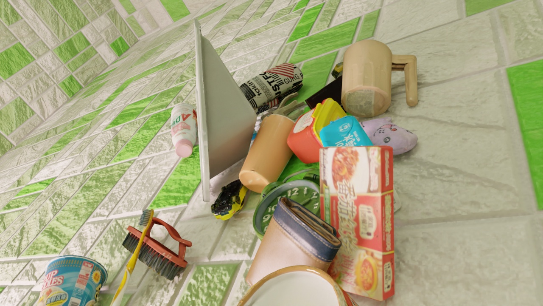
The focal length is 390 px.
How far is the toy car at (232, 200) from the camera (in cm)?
65.0
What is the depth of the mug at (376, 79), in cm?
65.2
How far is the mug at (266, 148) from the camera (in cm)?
66.0
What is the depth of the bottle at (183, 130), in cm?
96.4
